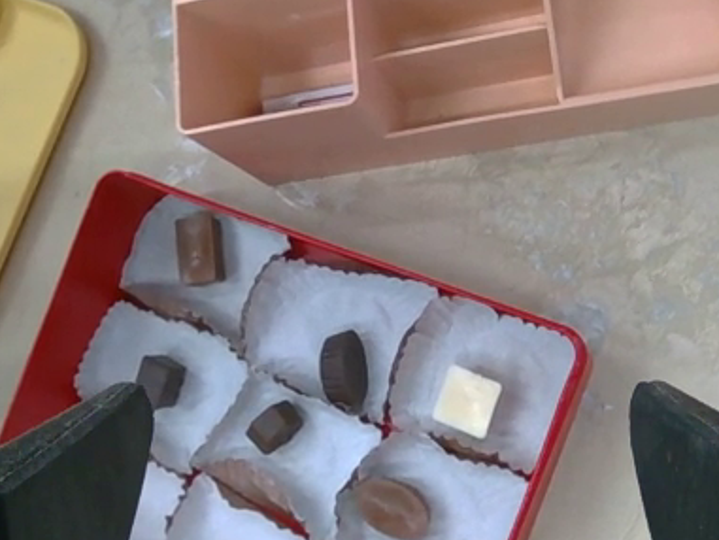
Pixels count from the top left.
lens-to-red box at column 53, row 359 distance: 42 centimetres
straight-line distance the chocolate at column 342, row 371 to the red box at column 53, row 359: 15 centimetres
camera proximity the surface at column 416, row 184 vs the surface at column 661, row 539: the surface at column 661, row 539
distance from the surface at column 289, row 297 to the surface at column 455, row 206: 10 centimetres
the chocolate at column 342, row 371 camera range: 39 centimetres
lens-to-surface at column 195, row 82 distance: 38 centimetres
